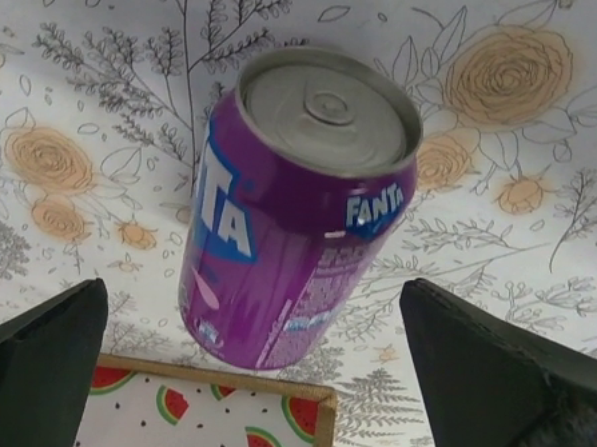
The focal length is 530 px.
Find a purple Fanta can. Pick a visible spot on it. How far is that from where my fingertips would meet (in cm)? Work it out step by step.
Where the fingertips would meet: pixel (254, 285), depth ≈ 14.9 cm
Purple Fanta can: pixel (307, 183), depth ≈ 13.2 cm
Forward = object depth - fingertip depth = 13.2 - 14.9 = -1.7 cm
Right of the fingertips ≈ 1.3 cm
Down from the fingertips ≈ -2.8 cm
Distance = sqrt(forward^2 + right^2 + down^2) = sqrt((-1.7)^2 + 1.3^2 + (-2.8)^2) = 3.5 cm
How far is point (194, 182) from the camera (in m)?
0.23
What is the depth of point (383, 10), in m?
0.16
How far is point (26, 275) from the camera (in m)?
0.30
